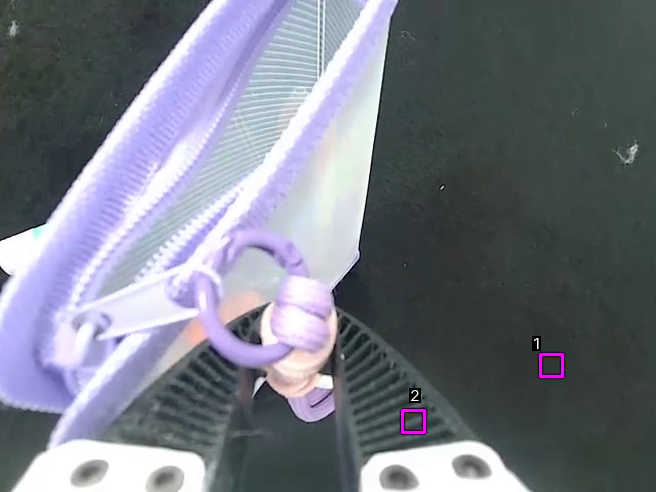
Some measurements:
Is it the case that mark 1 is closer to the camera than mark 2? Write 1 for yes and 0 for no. 0
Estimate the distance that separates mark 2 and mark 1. 0.276 m
